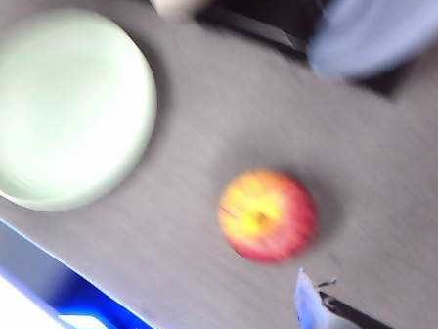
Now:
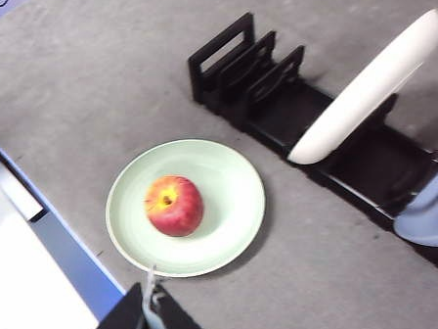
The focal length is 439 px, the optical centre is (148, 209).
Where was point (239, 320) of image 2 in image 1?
[153, 234]
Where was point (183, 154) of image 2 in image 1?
[40, 40]
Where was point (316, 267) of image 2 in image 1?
[229, 141]
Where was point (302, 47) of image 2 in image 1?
out of view
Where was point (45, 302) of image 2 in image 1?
out of view
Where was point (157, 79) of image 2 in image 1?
out of view
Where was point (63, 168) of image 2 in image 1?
out of view
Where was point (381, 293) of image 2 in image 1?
[312, 150]
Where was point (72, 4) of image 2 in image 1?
out of view
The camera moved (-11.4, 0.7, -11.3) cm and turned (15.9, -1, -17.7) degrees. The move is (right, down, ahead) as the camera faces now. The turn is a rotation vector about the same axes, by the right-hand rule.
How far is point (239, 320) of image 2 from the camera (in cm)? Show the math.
Match in image 1: (153, 234)
Lens distortion: small
With the camera's turn undone = (153, 234) rotated by (-15.9, 1, 17.7) degrees = (133, 361)
Shift in x = 133 - 239 = -106 px
Pixels from centre = 133 - 148 = -15 px
Depth = (focal length * move right - pixels from centre * move ahead) / shift = (439 * (-11.4) - (-15) * (-11.3)) / (-106) = (-5004.6 - 169.5) / (-106) = -5174.1 / (-106) = 48.8 cm
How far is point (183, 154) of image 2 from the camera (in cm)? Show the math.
Match in image 1: (40, 40)
Lens distortion: small
With the camera's turn undone = (40, 40) rotated by (-15.9, 1, 17.7) degrees = (90, 147)
Shift in x = 90 - 183 = -93 px
Pixels from centre = 90 - 148 = -58 px
Depth = (focal length * move right - pixels from centre * move ahead) / shift = (439 * (-11.4) - (-58) * (-11.3)) / (-93) = (-5004.6 - 655.4) / (-93) = -5660 / (-93) = 60.9 cm
